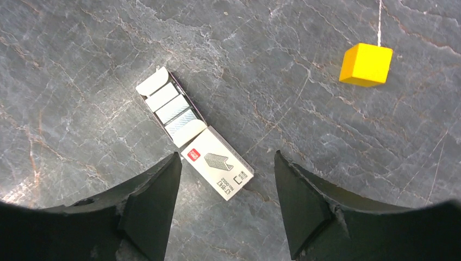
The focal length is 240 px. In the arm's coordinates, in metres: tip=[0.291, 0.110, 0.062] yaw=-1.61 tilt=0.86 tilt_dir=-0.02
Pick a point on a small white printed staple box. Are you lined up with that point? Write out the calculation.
Small white printed staple box: at (209, 153)
Spot straight below the gripper: (228, 151)
Offset right in the picture ≈ -0.016 m
Offset up in the picture ≈ -0.003 m
Picture right, in the arm's axes = (cos(yaw), sin(yaw)) = (cos(-1.61), sin(-1.61)) = (-0.039, -0.999)
Picture up, in the arm's axes = (-sin(yaw), cos(yaw)) = (0.999, -0.039)
Move = offset right * picture right + offset up * picture up = -0.016 * (-0.039, -0.999) + (-0.003) * (0.999, -0.039) = (-0.002, 0.016) m
Goal = tip + move = (0.291, 0.110) + (-0.002, 0.016) = (0.289, 0.126) m
Distance to move = sqrt((-0.002)^2 + 0.016^2) = 0.016 m
Lined up (within 0.02 m)? 0.016 < 0.02, so yes
